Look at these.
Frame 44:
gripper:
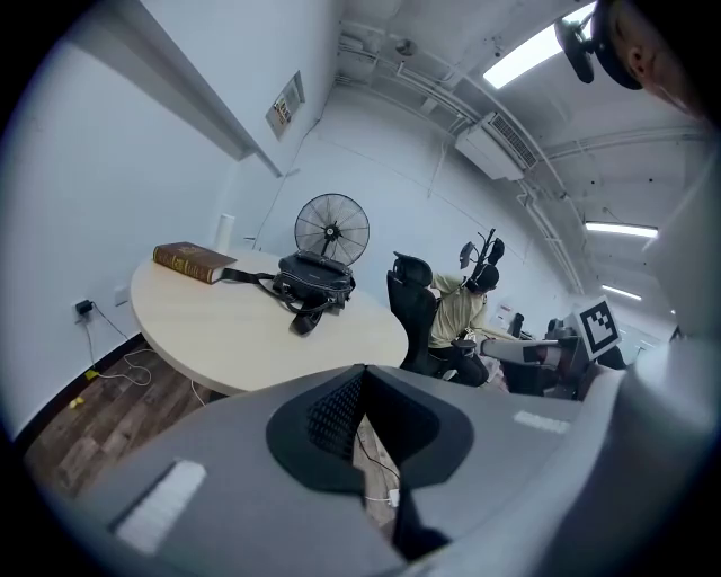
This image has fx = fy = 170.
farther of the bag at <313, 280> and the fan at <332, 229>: fan
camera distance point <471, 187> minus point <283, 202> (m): 0.45
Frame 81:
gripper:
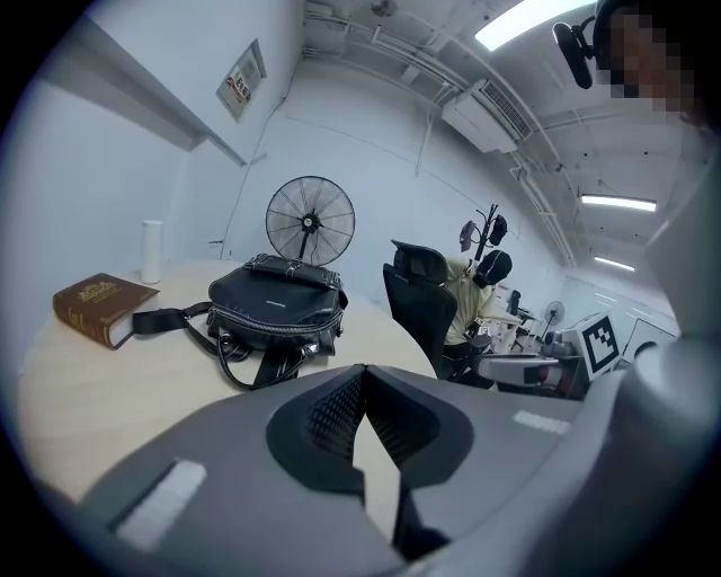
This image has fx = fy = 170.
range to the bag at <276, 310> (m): 0.27
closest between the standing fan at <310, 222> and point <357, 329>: point <357, 329>
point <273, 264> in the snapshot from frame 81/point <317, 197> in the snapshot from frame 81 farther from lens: point <317, 197> in the snapshot from frame 81
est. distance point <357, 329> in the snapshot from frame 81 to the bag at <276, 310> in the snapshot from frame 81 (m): 0.26
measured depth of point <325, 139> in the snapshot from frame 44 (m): 1.64
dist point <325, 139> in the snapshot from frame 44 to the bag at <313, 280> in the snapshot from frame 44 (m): 2.10
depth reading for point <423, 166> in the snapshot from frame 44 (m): 1.94
